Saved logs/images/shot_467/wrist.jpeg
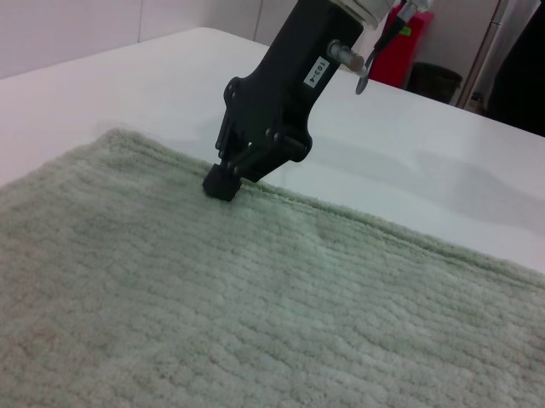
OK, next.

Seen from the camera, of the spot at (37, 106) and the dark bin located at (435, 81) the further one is the dark bin located at (435, 81).
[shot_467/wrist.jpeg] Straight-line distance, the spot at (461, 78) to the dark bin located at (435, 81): 10.1 cm.
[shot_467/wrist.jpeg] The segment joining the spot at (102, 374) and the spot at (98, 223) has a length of 10.5 cm.
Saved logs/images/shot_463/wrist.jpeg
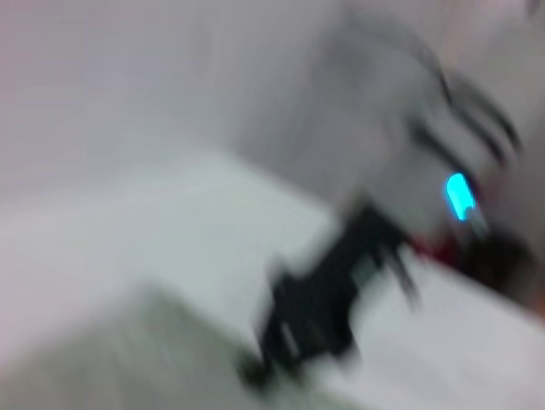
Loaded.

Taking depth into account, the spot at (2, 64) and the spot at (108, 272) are 16.6 cm apart.
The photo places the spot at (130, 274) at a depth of 54.6 cm.
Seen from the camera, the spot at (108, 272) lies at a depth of 53.6 cm.
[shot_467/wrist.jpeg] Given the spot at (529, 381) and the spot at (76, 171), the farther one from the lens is the spot at (76, 171).
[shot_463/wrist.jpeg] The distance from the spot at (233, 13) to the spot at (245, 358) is 39.9 cm.
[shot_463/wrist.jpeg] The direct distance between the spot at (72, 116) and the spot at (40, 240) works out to 10.7 cm.
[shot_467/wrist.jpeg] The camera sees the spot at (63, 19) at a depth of 48.9 cm.
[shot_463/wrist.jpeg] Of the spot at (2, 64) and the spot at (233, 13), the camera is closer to the spot at (2, 64).
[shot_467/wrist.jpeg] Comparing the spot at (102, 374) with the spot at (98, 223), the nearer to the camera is the spot at (102, 374).
